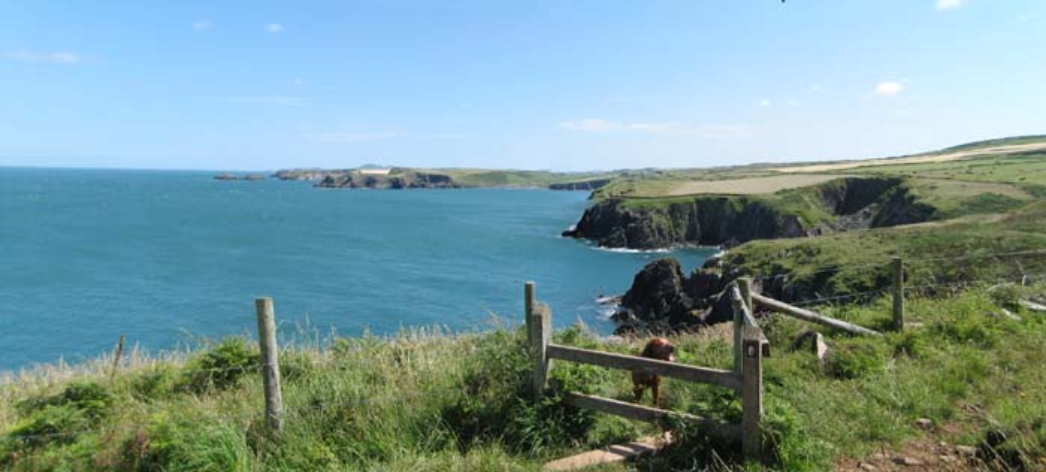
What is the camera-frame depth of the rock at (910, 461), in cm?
675.8
